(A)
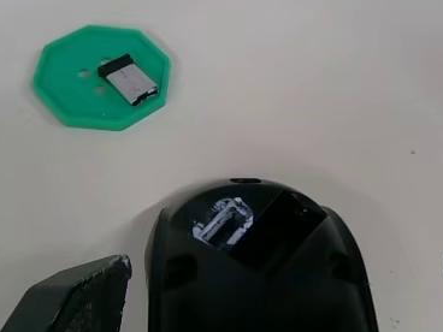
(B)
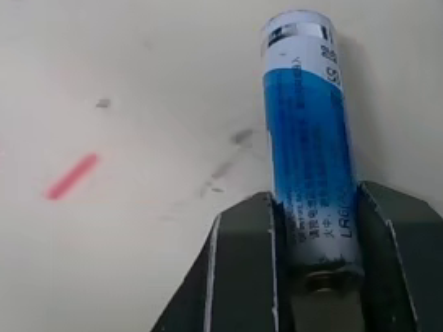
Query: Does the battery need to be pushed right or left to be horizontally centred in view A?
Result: right
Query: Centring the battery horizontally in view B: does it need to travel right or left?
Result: left
